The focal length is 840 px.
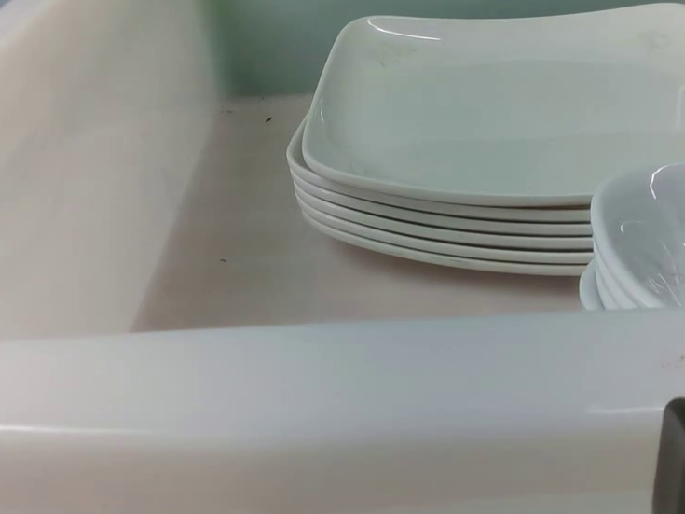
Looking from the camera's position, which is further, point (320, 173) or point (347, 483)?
point (320, 173)

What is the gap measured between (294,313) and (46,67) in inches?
6.06

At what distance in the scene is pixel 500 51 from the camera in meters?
0.535

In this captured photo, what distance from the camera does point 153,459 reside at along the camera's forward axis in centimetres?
15.1

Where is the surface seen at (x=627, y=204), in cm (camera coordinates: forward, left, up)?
(29.4, -10.2, 1.9)

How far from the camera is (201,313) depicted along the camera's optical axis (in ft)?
1.377

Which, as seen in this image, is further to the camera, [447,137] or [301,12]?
[301,12]

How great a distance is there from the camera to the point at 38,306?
0.338 meters

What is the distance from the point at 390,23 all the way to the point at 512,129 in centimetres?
13.0

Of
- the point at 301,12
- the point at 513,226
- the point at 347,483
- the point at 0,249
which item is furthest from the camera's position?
the point at 301,12

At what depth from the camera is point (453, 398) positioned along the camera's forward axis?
0.144 metres

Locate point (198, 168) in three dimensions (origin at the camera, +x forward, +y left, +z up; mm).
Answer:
(546, 92, 57)

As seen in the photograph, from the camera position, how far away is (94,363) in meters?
0.163

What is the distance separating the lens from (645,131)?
0.449 metres

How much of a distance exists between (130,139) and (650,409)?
1.173 feet

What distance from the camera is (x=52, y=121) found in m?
0.361

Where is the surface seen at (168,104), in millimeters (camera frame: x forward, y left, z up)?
(508, 103, 91)

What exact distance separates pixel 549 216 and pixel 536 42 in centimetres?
21.0

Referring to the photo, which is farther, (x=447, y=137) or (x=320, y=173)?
(x=447, y=137)

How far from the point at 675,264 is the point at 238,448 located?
0.197m

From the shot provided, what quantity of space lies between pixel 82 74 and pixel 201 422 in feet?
0.939

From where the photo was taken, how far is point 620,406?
5.40 inches

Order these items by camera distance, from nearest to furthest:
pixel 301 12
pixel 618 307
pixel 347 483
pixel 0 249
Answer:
1. pixel 347 483
2. pixel 618 307
3. pixel 0 249
4. pixel 301 12
